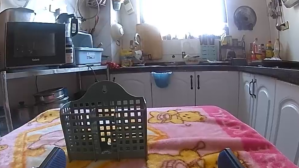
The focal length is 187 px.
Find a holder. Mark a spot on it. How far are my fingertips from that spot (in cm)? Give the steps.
Where the fingertips would meet: pixel (143, 149), depth ≈ 12.9 cm
Holder: pixel (106, 127), depth ≈ 36.8 cm
Forward = object depth - fingertip depth = 36.8 - 12.9 = 23.9 cm
Right of the fingertips ≈ -7.3 cm
Down from the fingertips ≈ 2.3 cm
Distance = √(forward² + right² + down²) = √(23.9² + (-7.3)² + 2.3²) = 25.1 cm
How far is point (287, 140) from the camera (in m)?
0.56
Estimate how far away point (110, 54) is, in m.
2.09
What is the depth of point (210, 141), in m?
0.41
